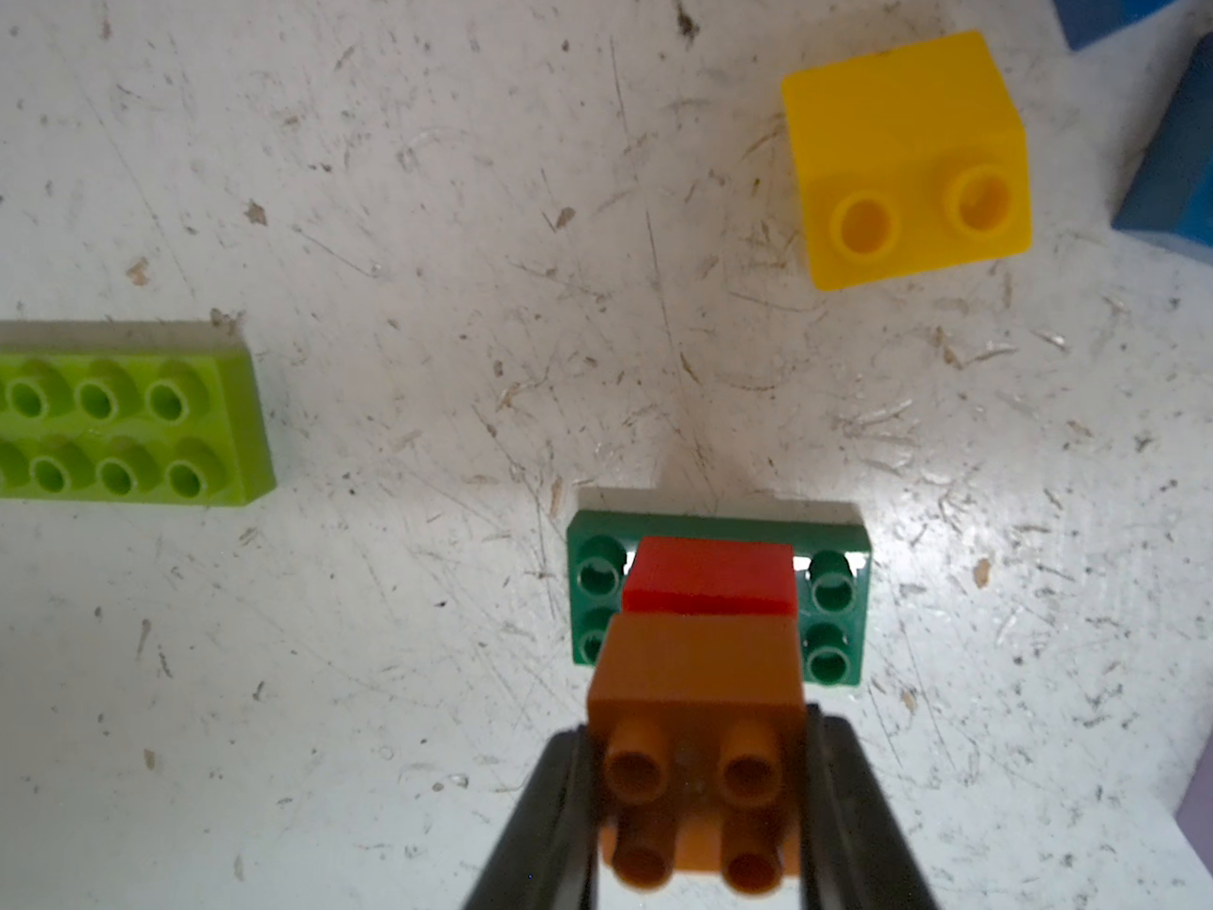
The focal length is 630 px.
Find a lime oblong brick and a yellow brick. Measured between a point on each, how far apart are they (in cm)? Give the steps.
Lime oblong brick: at (121, 428), depth ~ 13.9 cm
Yellow brick: at (902, 123), depth ~ 9.5 cm
Offset across the image ~ 16.3 cm
Depth offset = 13.9 - 9.5 = 4.4 cm
Distance = sqrt(offset across the image**2 + depth offset**2) = sqrt(16.3**2 + 4.4**2) = 16.9 cm
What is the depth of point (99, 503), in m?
0.15
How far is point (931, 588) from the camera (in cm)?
14.1
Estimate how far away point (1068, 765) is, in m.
0.15
